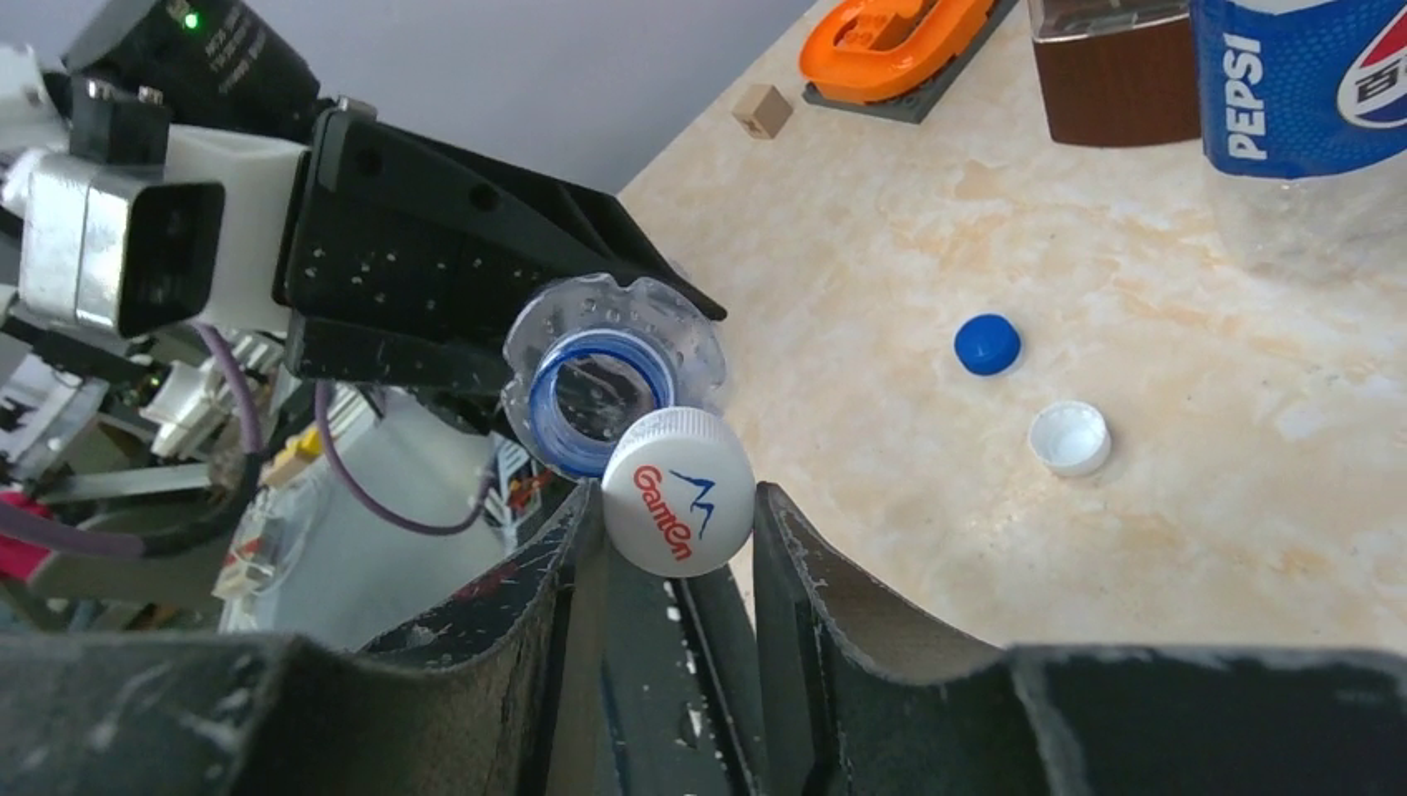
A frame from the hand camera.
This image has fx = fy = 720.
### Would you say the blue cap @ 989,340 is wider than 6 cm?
no

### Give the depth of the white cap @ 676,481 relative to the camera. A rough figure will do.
13 cm

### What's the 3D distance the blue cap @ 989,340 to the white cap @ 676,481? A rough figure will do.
27 cm

